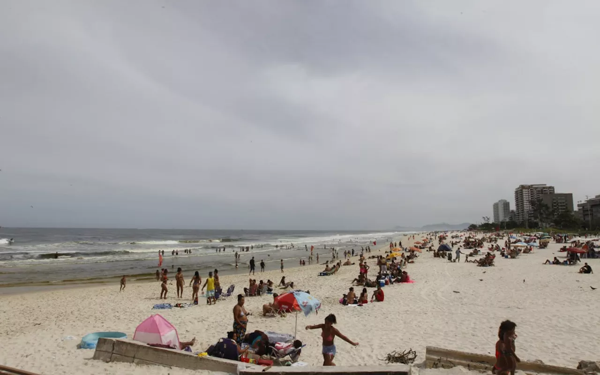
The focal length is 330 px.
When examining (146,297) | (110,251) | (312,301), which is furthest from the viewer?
(110,251)

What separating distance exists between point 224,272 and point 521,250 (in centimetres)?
2995

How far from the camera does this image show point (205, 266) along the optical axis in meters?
34.5

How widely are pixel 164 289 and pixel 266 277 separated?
11015mm

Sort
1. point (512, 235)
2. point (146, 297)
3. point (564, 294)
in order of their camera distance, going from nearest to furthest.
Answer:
point (564, 294) < point (146, 297) < point (512, 235)

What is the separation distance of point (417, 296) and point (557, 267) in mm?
14108

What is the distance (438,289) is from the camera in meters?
15.8

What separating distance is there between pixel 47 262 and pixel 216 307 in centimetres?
3304

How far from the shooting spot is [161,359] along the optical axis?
665cm

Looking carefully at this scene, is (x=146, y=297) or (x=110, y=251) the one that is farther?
(x=110, y=251)

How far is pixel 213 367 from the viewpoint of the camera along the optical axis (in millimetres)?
6180

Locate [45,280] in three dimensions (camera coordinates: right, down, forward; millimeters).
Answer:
(-19342, 7064, 24938)

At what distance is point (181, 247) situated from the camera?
205 ft

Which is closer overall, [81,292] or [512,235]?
[81,292]

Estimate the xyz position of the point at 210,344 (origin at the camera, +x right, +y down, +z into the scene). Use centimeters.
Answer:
(-243, 428, 894)

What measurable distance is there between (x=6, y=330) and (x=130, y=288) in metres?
10.2

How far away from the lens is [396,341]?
8734 millimetres

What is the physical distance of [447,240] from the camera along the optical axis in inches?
2486

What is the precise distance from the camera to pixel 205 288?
781 inches

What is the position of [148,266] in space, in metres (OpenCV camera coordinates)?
(-16.08, 8.35, 34.94)

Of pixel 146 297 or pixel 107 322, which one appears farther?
pixel 146 297

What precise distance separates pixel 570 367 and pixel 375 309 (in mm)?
6795

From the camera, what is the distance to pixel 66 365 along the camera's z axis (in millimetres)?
7055
